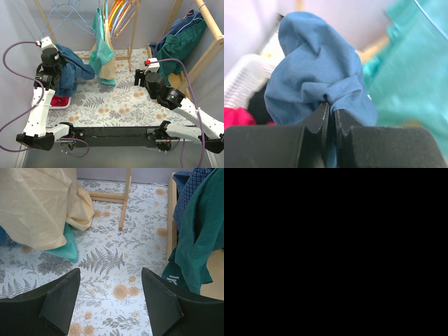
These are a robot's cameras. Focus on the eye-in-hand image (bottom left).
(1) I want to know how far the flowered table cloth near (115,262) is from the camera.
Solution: Estimated at 46.4 cm.
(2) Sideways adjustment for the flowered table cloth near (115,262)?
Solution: 1.2 cm to the right to line up with the flowered table cloth near (115,262).
